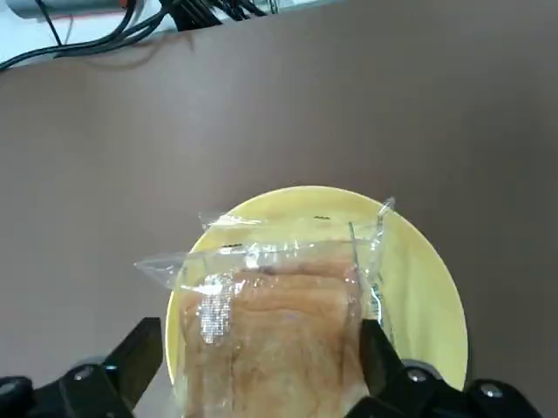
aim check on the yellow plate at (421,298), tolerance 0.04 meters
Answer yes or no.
no

